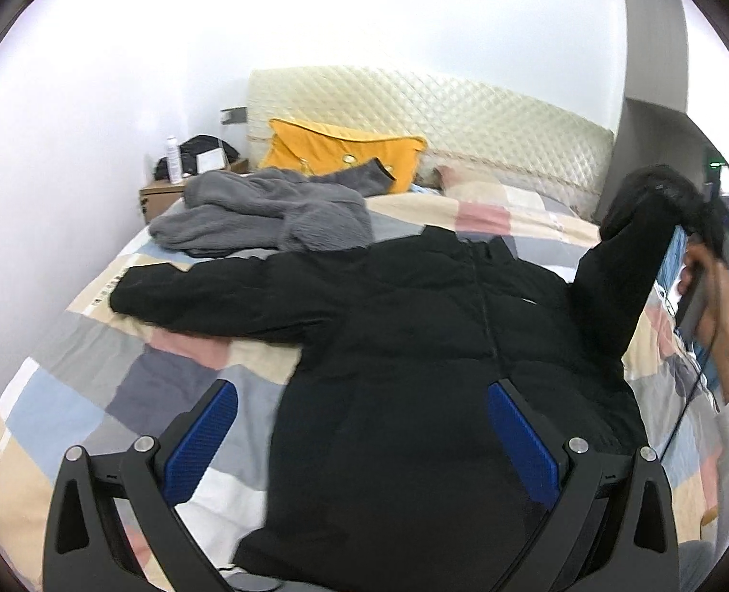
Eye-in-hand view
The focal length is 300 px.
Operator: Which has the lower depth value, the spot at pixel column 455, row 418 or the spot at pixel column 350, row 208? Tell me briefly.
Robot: Closer: the spot at pixel column 455, row 418
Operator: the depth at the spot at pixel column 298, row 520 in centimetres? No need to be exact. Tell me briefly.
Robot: The spot at pixel column 298, row 520 sits about 21 cm away.
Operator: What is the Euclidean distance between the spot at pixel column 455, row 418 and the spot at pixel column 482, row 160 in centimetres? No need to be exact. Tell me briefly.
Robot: I'd say 115 cm.
